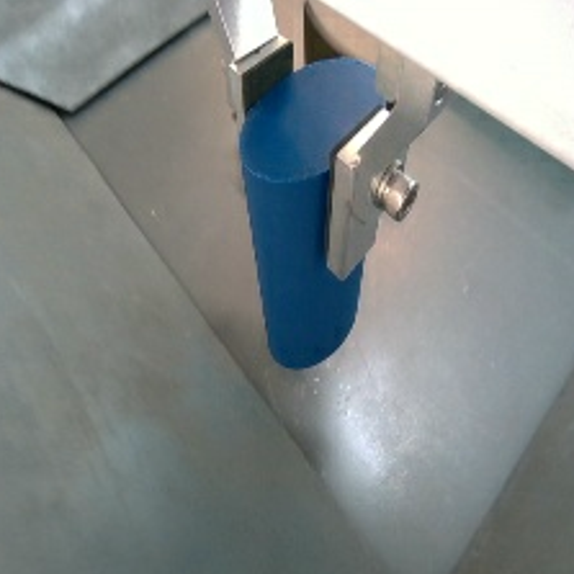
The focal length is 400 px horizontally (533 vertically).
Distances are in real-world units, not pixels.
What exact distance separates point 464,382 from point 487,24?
0.276 m

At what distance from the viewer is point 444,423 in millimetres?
294

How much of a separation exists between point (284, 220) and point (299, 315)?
0.135 feet

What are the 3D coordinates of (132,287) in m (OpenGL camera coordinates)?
(-0.120, 0.000, -0.311)

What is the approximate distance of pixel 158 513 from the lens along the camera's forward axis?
20.1 centimetres

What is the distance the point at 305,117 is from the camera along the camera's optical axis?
0.131 metres

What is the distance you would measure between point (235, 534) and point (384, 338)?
16.6 cm

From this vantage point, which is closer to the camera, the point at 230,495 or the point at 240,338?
the point at 230,495

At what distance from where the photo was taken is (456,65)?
0.068 meters

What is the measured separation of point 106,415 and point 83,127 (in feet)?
1.067

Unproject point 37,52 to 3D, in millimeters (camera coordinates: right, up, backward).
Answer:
(-278, 195, -441)

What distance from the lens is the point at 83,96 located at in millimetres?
462

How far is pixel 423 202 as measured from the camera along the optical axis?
374 mm

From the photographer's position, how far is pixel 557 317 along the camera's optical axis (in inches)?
12.55

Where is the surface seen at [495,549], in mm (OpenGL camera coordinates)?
(128, -121, -244)

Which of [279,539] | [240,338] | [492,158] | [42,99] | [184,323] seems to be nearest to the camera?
[279,539]

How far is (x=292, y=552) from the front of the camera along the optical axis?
227 mm

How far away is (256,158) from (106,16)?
1.474 feet

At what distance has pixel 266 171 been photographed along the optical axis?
120 millimetres

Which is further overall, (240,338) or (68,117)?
(68,117)

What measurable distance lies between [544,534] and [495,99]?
24.2 cm

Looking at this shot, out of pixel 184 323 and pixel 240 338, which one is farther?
pixel 240 338

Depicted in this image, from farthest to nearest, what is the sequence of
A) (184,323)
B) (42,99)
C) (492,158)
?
(42,99), (492,158), (184,323)
